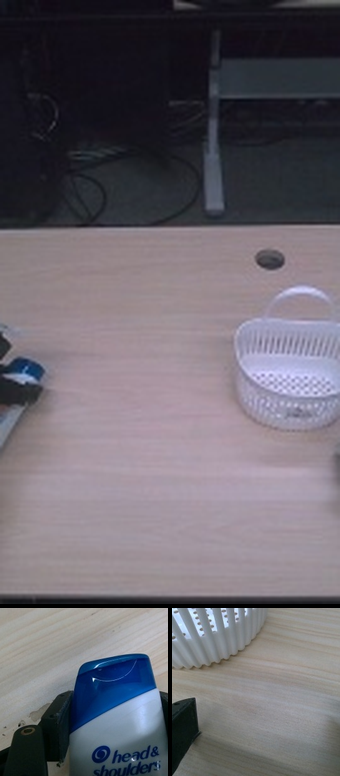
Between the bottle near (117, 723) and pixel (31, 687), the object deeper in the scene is pixel (31, 687).
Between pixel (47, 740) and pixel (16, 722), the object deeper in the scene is pixel (16, 722).
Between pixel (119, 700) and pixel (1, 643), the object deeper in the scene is pixel (1, 643).
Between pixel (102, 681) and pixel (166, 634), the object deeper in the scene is pixel (166, 634).
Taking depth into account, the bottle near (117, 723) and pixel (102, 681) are 2 cm apart.
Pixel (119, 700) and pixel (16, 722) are 9 cm apart.
